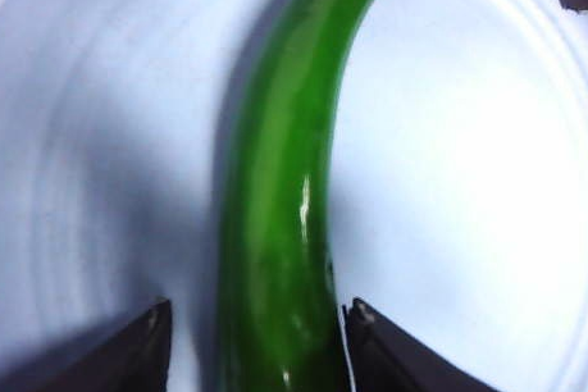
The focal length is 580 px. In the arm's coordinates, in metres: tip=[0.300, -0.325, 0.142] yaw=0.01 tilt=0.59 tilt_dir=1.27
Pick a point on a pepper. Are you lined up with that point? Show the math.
Pepper: pixel (283, 254)
Where the gripper would land: (265, 341)
Offset right in the picture ≈ 0.004 m
Offset up in the picture ≈ 0.018 m
Picture right, in the arm's axes = (cos(yaw), sin(yaw)) = (cos(0.01), sin(0.01)) = (1.000, 0.010)
Picture up, in the arm's axes = (-sin(yaw), cos(yaw)) = (-0.010, 1.000)
Move = offset right * picture right + offset up * picture up = 0.004 * (1.000, 0.010) + 0.018 * (-0.010, 1.000) = (0.004, 0.018) m
New position = tip + move = (0.300, -0.325) + (0.004, 0.018) = (0.304, -0.307) m
Length of the move = sqrt(0.004^2 + 0.018^2) = 0.018 m
Lined up (within 0.02 m)? 0.018 < 0.02, so yes
